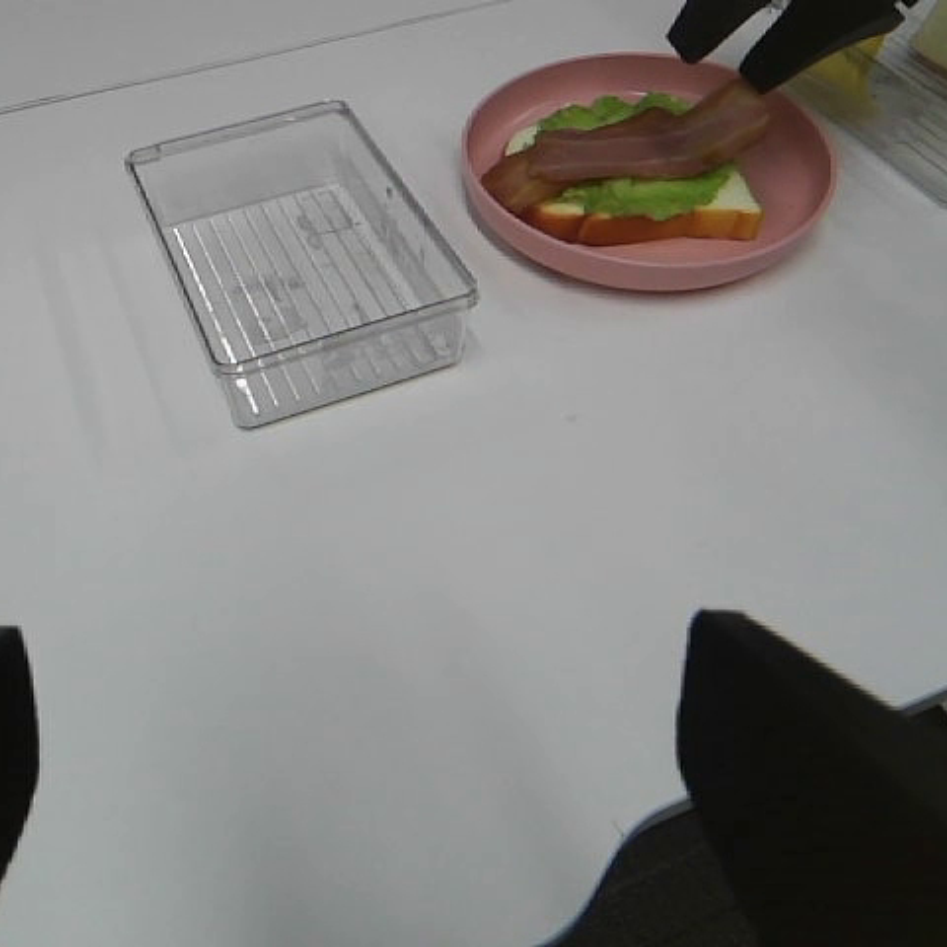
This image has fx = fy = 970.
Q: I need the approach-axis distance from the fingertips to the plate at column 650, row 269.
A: Roughly 40.1 centimeters
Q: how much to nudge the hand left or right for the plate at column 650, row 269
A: Right: 16.1 centimeters
